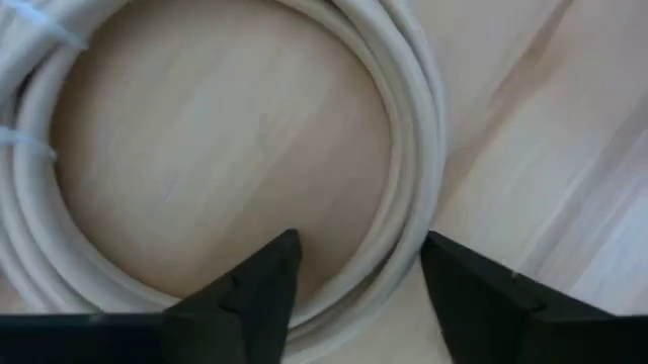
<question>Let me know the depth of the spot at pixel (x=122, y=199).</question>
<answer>9.1 centimeters</answer>
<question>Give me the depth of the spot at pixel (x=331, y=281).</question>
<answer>9.4 centimeters</answer>
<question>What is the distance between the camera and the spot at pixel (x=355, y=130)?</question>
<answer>9.2 centimeters</answer>
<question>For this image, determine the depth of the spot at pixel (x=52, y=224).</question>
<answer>8.7 centimeters</answer>
